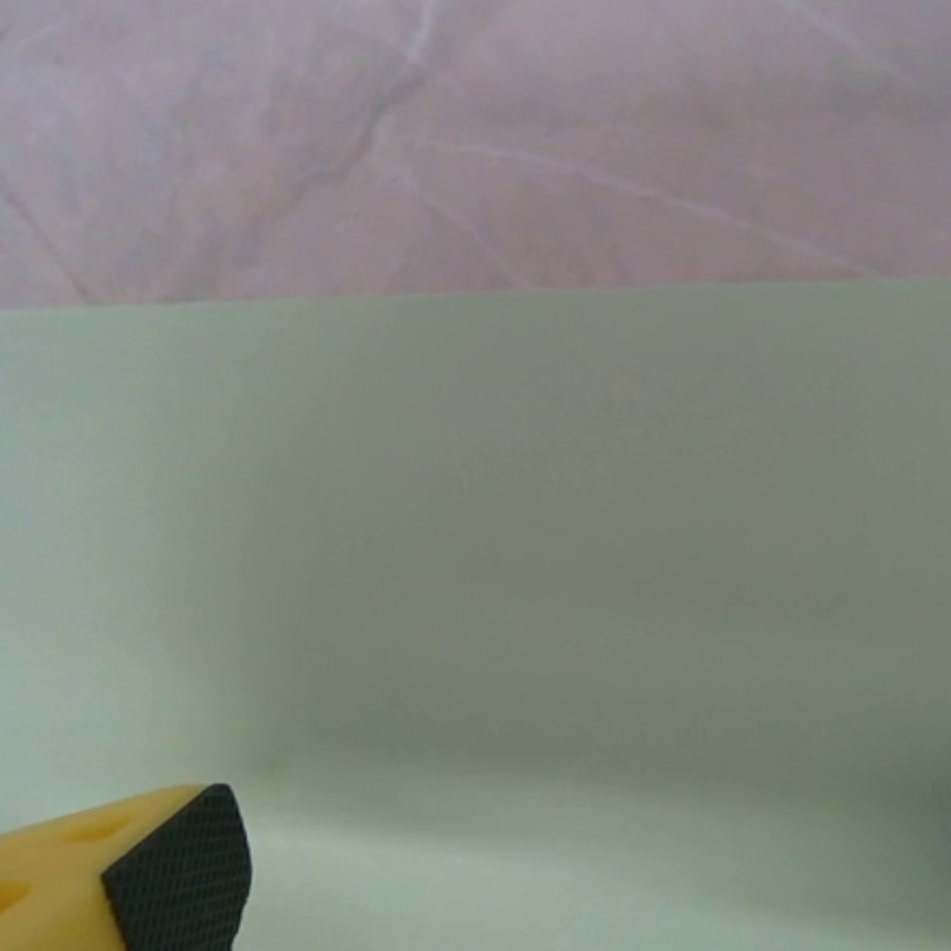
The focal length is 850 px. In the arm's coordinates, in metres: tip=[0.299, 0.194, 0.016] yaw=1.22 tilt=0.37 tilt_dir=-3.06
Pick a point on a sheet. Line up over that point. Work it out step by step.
Sheet: at (565, 593)
Spot straight below the gripper: (620, 795)
Offset right in the image ≈ -0.007 m
Offset up in the image ≈ 0.024 m
Image right, in the arm's axes = (cos(yaw), sin(yaw)) = (cos(1.22), sin(1.22)) = (0.344, 0.939)
Image up, in the arm's axes = (-sin(yaw), cos(yaw)) = (-0.939, 0.344)
Move = offset right × image right + offset up × image up = -0.007 × (0.344, 0.939) + 0.024 × (-0.939, 0.344) = (-0.025, 0.002) m
New position = tip + move = (0.299, 0.194) + (-0.025, 0.002) = (0.274, 0.196) m
Distance to move = √((-0.025)² + 0.002²) = 0.025 m
Lined up before moving (within 0.02 m)? 0.025 ≥ 0.02, so no
